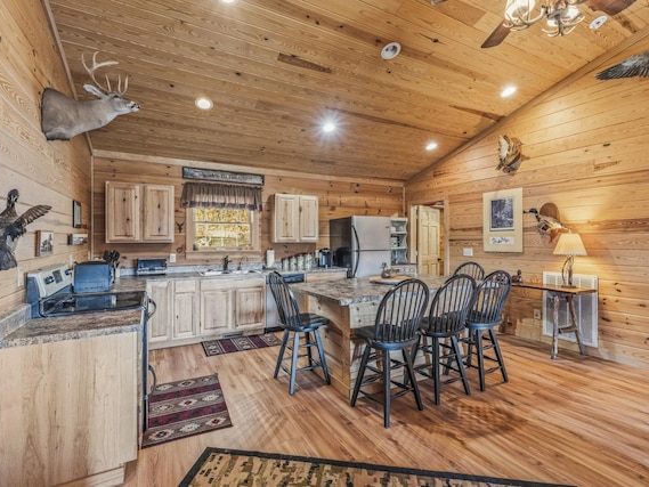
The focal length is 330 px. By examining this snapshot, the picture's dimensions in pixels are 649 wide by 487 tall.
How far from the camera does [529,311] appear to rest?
14.7 feet

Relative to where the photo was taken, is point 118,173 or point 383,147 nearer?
point 118,173

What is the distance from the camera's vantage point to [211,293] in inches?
170

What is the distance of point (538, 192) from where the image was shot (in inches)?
173

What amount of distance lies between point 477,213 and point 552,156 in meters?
1.22

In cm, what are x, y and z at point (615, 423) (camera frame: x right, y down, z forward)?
(212, 131, 244)

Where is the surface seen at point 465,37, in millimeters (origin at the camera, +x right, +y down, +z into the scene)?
(1394, -2040, 3290)

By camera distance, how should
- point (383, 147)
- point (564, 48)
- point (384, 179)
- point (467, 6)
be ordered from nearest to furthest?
point (467, 6), point (564, 48), point (383, 147), point (384, 179)

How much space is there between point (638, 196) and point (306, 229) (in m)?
4.06

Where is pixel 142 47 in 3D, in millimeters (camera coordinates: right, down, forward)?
(-1602, -1720, 2882)

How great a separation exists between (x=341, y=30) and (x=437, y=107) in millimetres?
1910

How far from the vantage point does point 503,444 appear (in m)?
2.19

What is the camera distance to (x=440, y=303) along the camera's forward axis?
3.38m

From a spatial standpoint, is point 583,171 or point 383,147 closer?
point 583,171

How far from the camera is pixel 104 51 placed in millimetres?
2871

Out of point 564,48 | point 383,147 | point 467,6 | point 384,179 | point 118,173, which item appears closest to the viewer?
point 467,6

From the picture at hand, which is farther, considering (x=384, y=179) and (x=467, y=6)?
(x=384, y=179)

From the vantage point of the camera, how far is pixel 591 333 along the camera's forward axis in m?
3.88

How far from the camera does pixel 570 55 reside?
3757 mm

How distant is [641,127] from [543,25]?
153cm

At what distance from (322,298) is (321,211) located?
3.30 meters

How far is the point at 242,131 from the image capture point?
4287 mm

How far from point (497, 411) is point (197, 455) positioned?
222 cm
